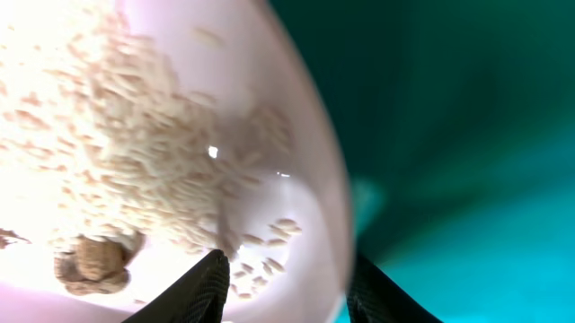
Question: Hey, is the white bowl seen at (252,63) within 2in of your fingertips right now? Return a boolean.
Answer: False

